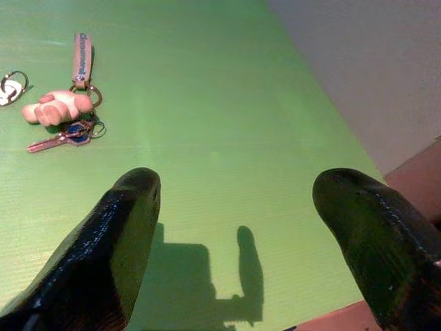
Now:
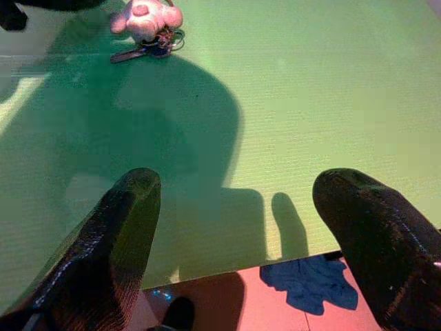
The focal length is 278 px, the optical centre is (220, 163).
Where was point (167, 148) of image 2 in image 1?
hidden
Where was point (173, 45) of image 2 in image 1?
[95, 134]
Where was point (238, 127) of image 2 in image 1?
hidden
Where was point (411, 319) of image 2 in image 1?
on the gripper
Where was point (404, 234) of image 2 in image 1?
on the gripper
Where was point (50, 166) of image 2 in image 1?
out of view
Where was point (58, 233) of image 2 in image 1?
out of view
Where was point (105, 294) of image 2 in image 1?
on the gripper
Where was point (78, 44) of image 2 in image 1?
out of view
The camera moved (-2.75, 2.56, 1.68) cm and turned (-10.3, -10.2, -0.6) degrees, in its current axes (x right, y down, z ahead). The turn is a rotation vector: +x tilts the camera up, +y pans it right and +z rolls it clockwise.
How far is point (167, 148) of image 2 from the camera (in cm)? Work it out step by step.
In image 1: hidden, so can't triangulate
Depth by eye ≈ 18.2 cm
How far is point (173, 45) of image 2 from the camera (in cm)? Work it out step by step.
In image 1: (95, 134)
Lens distortion: small
Corrected for the turn = (95, 134) rotated by (10.3, 10.2, 0.6) degrees = (148, 84)
Shift in y = 84 - 45 = 39 px
Pixels from centre = 84 - 163 = -79 px
Depth = (focal length * move down - pixels from centre * move ahead) / shift = (278 * 2.56 - (-79) * 1.68) / 39 = (711.68 - (-132.72)) / 39 = 844.4 / 39 = 21.7 cm
